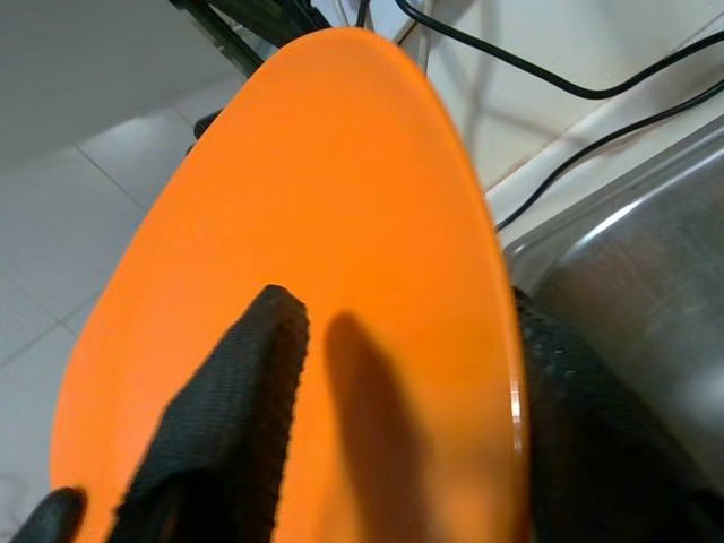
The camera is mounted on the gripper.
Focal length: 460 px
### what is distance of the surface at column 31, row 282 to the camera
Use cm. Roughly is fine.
80 cm

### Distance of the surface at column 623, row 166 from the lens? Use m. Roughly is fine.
0.35 m

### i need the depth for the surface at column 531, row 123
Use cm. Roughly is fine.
42 cm

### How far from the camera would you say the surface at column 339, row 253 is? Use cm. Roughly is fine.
12 cm

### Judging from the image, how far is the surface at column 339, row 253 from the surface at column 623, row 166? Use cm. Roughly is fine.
32 cm

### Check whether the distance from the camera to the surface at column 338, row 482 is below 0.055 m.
nope

